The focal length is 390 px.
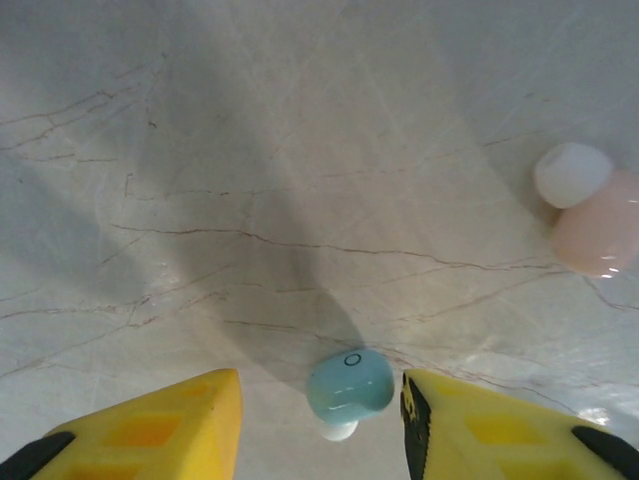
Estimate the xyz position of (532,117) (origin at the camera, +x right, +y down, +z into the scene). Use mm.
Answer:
(42, -24, 76)

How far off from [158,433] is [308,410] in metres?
0.05

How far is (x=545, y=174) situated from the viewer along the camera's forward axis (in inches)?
2.98

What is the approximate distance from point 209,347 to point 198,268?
0.02 m

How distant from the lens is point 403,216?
8.4 centimetres

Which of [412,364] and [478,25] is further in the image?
[412,364]

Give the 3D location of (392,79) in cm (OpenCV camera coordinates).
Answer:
(1.5, -3.0, 7.3)

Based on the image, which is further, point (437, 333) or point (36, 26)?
point (437, 333)

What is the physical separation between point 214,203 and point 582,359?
3.98 inches

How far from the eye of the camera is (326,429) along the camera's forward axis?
4.05 inches

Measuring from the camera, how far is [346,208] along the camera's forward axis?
8.3 cm

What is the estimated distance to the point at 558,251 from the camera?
8.2cm

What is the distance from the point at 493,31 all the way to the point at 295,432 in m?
0.11

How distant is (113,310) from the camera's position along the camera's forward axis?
93 millimetres

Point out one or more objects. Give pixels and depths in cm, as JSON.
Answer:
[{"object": "light blue earbud", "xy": [349, 383], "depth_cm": 9.2}, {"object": "pale pink earbud", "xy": [599, 238], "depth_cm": 7.7}]

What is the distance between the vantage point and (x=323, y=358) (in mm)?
100

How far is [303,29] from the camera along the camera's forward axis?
69 millimetres

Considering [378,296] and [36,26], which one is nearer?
[36,26]
